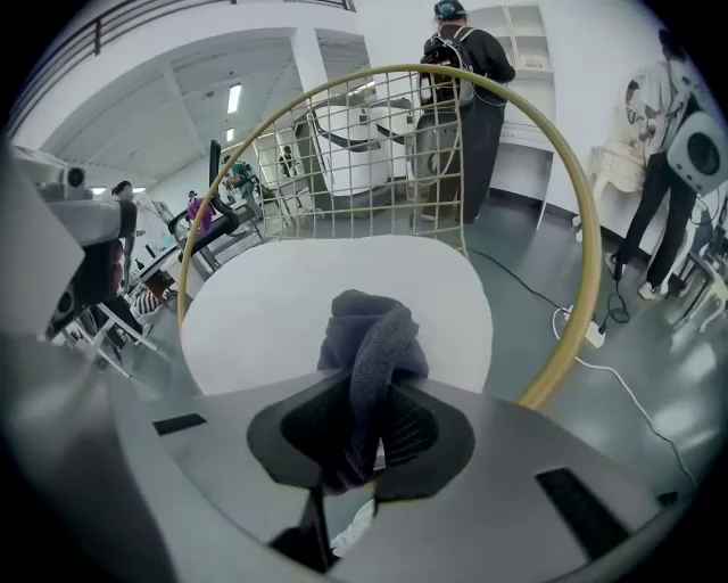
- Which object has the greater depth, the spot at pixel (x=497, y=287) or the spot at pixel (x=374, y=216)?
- the spot at pixel (x=374, y=216)
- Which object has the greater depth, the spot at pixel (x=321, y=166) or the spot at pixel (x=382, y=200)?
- the spot at pixel (x=382, y=200)
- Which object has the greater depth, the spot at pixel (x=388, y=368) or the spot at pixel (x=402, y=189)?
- the spot at pixel (x=402, y=189)
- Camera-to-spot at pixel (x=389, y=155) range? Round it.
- 5 ft
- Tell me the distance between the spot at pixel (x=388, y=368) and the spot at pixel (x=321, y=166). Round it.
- 6 ft
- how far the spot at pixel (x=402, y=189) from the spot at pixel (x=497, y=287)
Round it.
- 5 ft
